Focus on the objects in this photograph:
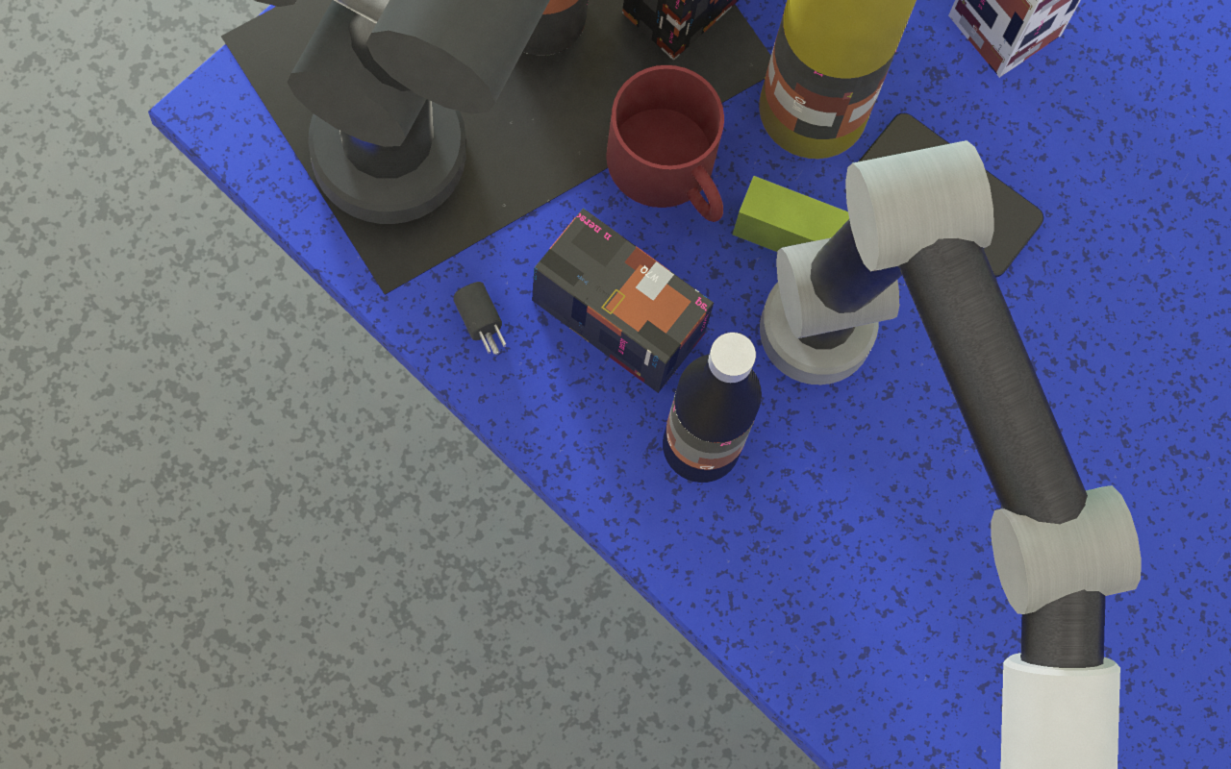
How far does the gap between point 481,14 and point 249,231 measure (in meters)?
1.090

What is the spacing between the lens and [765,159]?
72.56 inches

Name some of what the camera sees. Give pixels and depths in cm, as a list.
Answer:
- bottle [713,410]: 161.1 cm
- charger [479,314]: 175.9 cm

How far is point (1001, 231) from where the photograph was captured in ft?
5.997

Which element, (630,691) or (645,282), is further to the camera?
(630,691)

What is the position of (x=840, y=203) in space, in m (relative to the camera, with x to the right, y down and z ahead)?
(0.177, -0.143, 1.836)

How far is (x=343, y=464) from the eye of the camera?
8.017 ft

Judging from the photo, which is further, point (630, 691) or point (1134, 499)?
point (630, 691)

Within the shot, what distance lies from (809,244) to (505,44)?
31.3cm

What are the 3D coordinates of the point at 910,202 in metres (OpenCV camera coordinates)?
(0.177, -0.109, 1.393)

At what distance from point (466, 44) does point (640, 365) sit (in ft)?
1.210

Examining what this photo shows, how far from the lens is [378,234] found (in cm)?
180.5

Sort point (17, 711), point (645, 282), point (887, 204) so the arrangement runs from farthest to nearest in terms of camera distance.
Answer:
point (17, 711) → point (645, 282) → point (887, 204)

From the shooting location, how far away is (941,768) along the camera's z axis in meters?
1.712

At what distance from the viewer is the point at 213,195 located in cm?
252.2

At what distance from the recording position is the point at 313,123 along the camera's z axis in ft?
5.882

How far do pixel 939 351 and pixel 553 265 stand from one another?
0.390 metres

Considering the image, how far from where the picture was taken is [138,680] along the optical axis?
2367 mm
